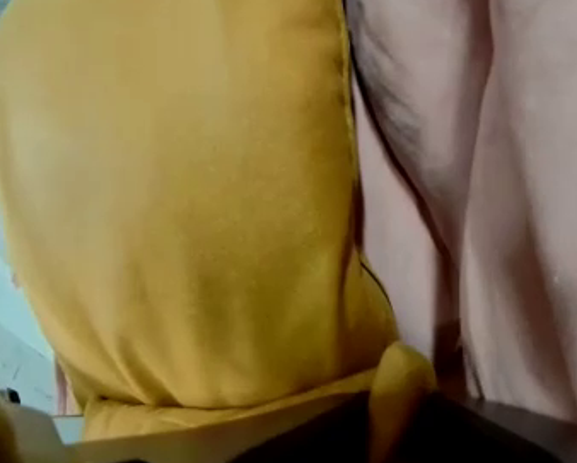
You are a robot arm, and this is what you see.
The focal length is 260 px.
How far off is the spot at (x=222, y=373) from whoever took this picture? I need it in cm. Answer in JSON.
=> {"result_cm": 11.4}
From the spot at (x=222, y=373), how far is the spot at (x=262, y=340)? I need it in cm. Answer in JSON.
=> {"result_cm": 2.7}
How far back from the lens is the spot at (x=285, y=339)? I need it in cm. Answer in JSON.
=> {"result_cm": 10.8}
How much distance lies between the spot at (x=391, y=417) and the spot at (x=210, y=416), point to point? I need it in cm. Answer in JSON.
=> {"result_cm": 9.3}
